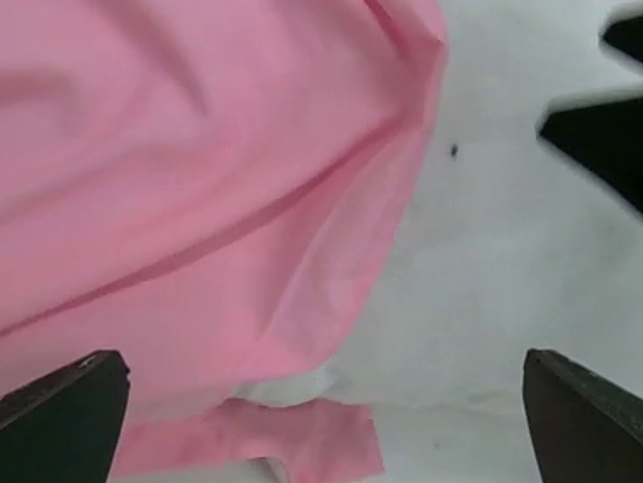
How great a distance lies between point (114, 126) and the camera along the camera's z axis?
24.0cm

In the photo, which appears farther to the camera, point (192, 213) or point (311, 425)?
point (311, 425)

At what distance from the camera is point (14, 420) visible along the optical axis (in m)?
0.103

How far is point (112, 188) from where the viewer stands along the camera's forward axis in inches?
9.32

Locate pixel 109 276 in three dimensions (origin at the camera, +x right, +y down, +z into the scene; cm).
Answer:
(-7.2, 1.2, 23.3)

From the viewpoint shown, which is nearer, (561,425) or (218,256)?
(561,425)

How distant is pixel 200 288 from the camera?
0.246 metres

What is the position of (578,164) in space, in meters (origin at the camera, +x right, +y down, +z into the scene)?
(0.080, -0.024, 0.208)

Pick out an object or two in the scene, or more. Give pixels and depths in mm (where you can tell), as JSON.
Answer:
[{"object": "pillowcase", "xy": [83, 126], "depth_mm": 237}, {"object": "pillow", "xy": [531, 230]}]

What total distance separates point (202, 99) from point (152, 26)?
0.031 metres

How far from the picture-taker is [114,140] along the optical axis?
0.240 metres

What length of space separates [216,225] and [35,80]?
7.7 centimetres

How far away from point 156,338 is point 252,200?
61mm

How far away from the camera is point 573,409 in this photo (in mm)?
115

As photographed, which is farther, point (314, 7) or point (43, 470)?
point (314, 7)

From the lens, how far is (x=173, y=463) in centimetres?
33.5

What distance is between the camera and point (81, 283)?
229mm

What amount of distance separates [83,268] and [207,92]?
7.8cm
